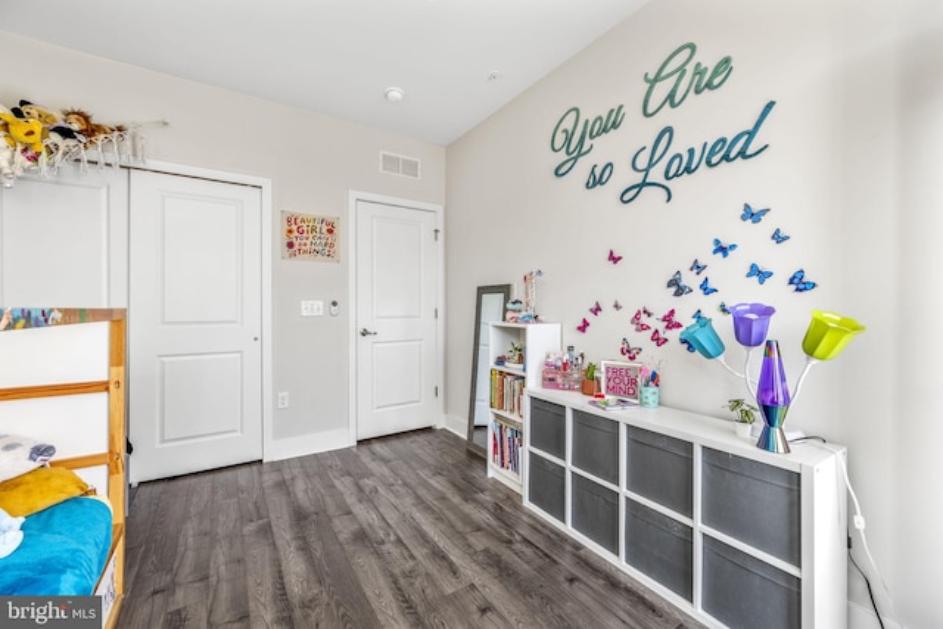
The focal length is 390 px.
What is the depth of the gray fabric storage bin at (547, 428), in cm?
209.8
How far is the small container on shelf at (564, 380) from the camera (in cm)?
221.7
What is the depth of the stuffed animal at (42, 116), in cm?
208.2
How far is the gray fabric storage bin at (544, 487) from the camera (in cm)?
208.2
